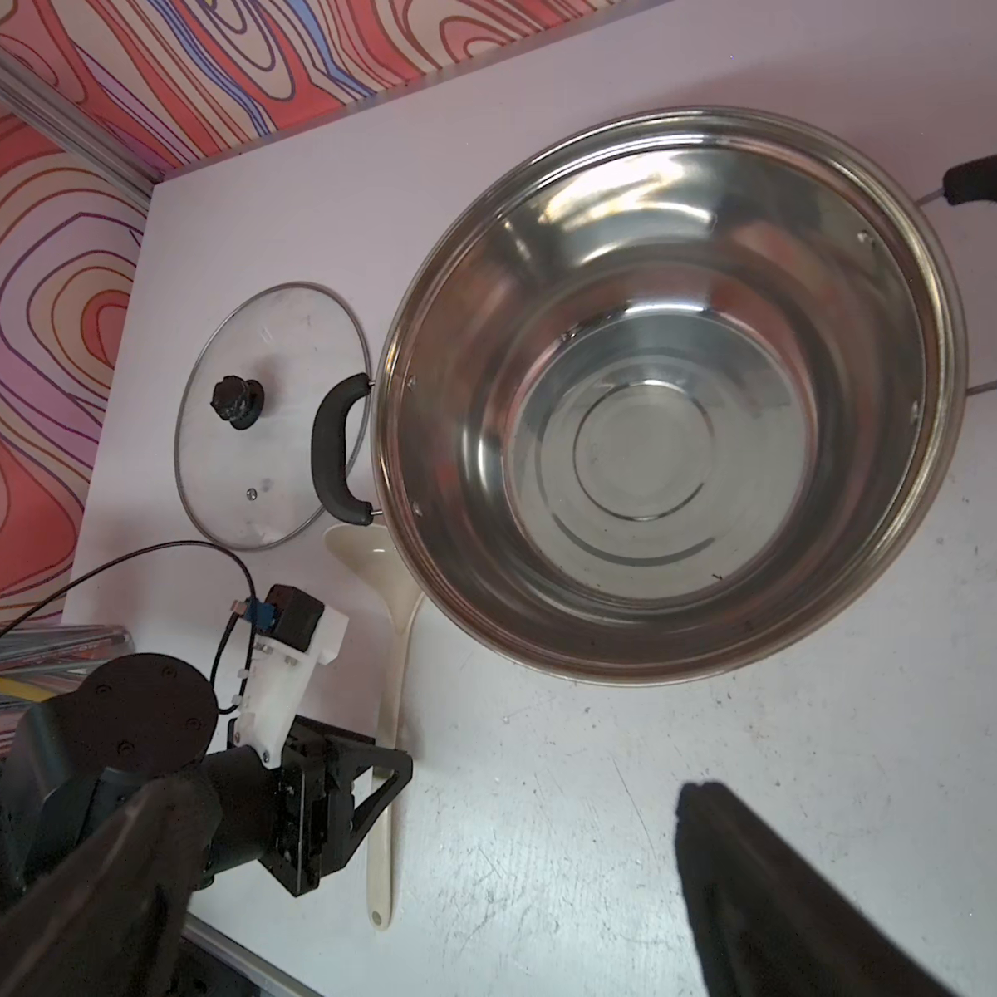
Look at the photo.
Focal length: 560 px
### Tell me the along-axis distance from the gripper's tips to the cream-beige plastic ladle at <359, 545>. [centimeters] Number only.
33.4

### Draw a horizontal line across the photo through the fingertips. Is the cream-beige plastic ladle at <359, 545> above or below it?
above

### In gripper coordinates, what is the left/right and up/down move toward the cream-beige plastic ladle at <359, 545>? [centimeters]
left 7.5, down 15.2

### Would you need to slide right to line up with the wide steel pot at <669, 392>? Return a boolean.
true

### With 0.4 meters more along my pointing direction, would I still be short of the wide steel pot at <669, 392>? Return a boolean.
false

